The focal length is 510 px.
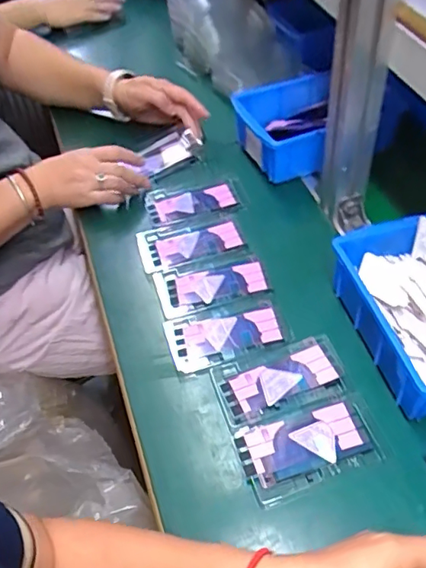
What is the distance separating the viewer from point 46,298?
0.784 m

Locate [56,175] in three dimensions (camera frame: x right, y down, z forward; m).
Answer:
(-0.207, -0.138, 0.714)

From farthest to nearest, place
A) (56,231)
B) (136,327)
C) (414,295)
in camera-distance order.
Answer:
(56,231) → (136,327) → (414,295)

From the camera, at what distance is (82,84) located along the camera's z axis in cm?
84.5

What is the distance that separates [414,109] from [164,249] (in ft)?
1.218

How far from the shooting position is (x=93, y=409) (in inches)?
39.77

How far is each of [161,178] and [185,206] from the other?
7.8 centimetres

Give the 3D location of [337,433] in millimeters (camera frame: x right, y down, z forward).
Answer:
(113, 138, 450)

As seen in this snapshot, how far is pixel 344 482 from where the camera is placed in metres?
0.423

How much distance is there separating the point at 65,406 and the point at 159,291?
438mm

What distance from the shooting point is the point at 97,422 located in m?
1.015

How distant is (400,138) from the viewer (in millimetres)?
728

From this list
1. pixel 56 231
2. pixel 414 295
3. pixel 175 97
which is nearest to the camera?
pixel 414 295

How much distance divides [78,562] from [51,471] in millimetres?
507

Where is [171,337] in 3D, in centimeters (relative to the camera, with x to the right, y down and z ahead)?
(-4.4, 6.0, 54.6)

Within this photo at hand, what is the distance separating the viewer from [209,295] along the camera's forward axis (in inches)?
22.94

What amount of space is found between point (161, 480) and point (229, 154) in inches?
19.53

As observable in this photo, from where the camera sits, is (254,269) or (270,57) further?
(270,57)

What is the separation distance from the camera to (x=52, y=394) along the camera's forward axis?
0.890 meters

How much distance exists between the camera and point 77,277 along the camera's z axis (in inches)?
32.53

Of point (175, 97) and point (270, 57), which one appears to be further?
point (270, 57)

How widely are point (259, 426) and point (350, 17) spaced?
15.06 inches

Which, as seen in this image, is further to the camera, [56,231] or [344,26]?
[56,231]
